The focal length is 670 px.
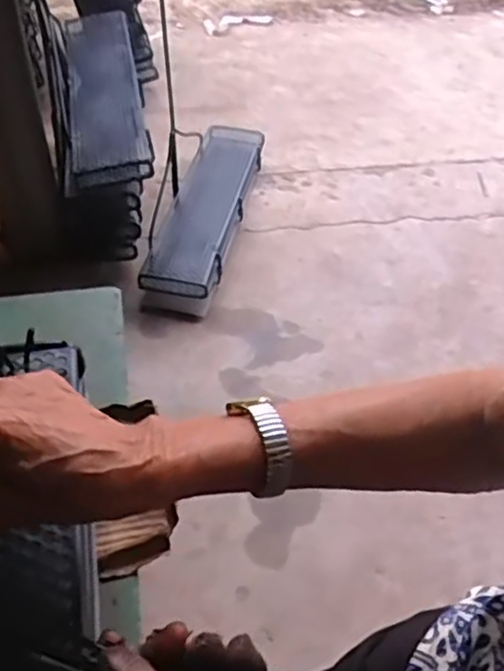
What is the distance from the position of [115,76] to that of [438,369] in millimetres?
958

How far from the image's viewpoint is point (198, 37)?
2.509m

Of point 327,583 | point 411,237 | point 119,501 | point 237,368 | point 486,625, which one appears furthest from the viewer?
point 411,237

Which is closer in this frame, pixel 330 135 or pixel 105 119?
pixel 105 119

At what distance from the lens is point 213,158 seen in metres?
1.771

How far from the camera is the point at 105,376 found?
23.54 inches

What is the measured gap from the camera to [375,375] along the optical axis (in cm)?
134.1

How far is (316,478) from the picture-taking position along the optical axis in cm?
39.5

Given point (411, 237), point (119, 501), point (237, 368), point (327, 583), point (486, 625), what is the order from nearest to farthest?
point (119, 501) → point (486, 625) → point (327, 583) → point (237, 368) → point (411, 237)

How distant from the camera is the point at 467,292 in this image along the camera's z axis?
61.25 inches

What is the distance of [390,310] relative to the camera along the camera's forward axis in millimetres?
1485

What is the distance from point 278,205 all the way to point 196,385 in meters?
0.589

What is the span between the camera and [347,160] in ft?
6.244

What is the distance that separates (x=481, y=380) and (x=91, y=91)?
129.4 centimetres

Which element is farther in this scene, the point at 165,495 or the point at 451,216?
the point at 451,216

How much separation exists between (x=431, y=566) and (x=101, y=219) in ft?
3.180

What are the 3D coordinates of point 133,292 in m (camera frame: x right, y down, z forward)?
(-0.254, -0.093, 1.446)

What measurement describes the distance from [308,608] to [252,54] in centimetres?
201.3

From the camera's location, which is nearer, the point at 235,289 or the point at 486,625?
the point at 486,625

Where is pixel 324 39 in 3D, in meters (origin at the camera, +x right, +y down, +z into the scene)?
(0.282, -1.146, 2.611)

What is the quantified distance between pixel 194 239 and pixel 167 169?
26.1 centimetres

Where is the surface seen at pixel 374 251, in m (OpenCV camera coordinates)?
(0.293, -0.201, 1.614)

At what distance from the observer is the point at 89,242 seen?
59.76 inches
